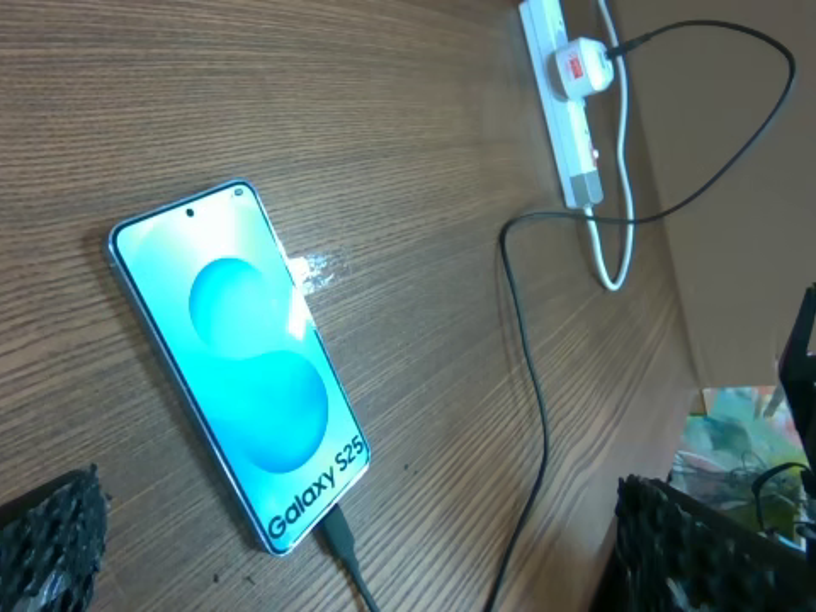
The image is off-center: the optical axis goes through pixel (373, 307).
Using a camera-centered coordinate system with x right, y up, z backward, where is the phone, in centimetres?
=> (-6.7, 2.0, -21.3)
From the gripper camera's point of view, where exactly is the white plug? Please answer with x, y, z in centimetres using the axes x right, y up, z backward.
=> (19.0, 21.5, -49.1)
